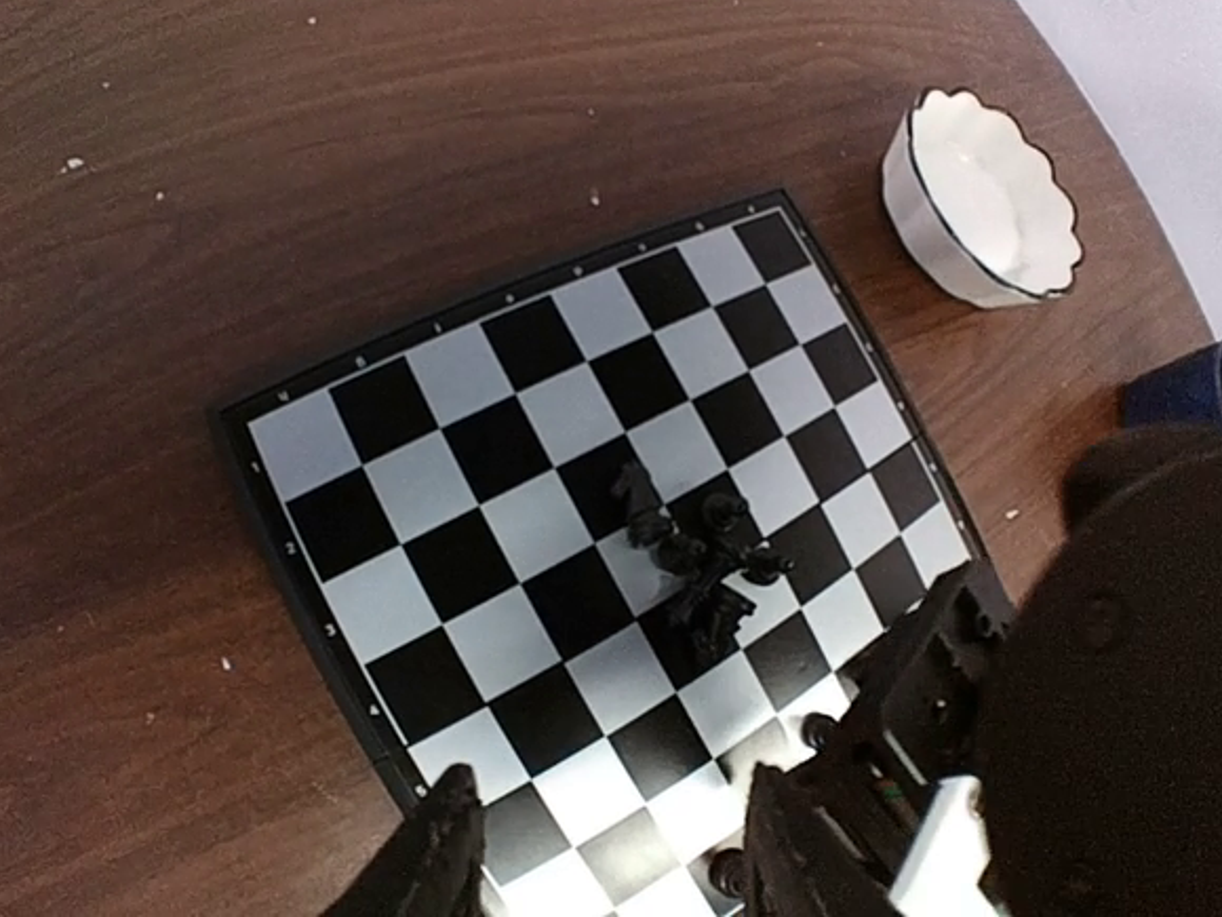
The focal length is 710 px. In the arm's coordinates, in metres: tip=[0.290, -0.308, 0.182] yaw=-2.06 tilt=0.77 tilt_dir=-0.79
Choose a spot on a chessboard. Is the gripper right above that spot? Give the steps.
Chessboard: pixel (428, 475)
Spot straight below the gripper: (496, 708)
Offset right in the picture: about -0.027 m
Offset up in the picture: about 0.082 m
Picture right, in the arm's axes = (cos(yaw), sin(yaw)) = (cos(-2.06), sin(-2.06)) = (-0.470, -0.883)
Picture up, in the arm's axes = (-sin(yaw), cos(yaw)) = (0.883, -0.470)
Move = offset right * picture right + offset up * picture up = -0.027 * (-0.470, -0.883) + 0.082 * (0.883, -0.470) = (0.085, -0.015) m
Goal = tip + move = (0.290, -0.308) + (0.085, -0.015) = (0.375, -0.323) m
Distance to move = sqrt(0.085^2 + (-0.015)^2) = 0.086 m
Lined up (within 0.02 m)? 0.086 >= 0.02, so no
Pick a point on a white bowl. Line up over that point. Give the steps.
White bowl: pixel (976, 201)
Spot straight below the gripper: (496, 708)
Offset right in the picture: about 0.277 m
Offset up in the picture: about 0.277 m
Picture right, in the arm's axes = (cos(yaw), sin(yaw)) = (cos(-2.06), sin(-2.06)) = (-0.470, -0.883)
Picture up, in the arm's axes = (-sin(yaw), cos(yaw)) = (0.883, -0.470)
Move = offset right * picture right + offset up * picture up = 0.277 * (-0.470, -0.883) + 0.277 * (0.883, -0.470) = (0.114, -0.375) m
Goal = tip + move = (0.290, -0.308) + (0.114, -0.375) = (0.404, -0.683) m
Distance to move = sqrt(0.114^2 + (-0.375)^2) = 0.392 m
Lined up before moving (within 0.02 m)? 0.392 >= 0.02, so no
